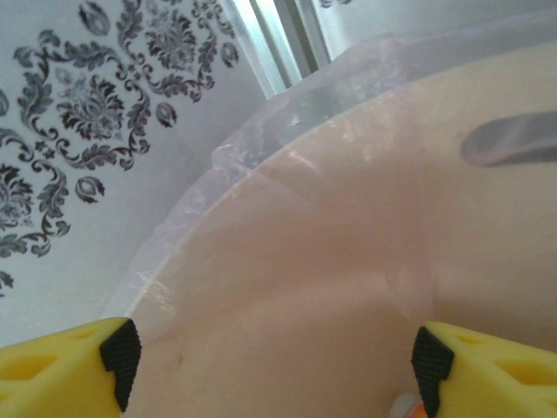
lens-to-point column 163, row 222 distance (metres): 0.209
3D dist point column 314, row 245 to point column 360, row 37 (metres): 0.137
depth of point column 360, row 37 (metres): 0.212
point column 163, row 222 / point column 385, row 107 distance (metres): 0.142
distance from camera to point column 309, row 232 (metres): 0.165
